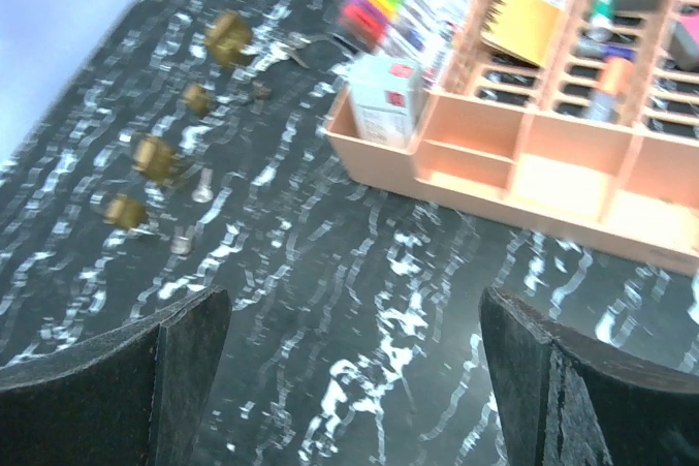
Can the hand, opened 3 centimetres, get around the gold padlock at [157, 160]? Write 1 for yes and 0 for no. 0
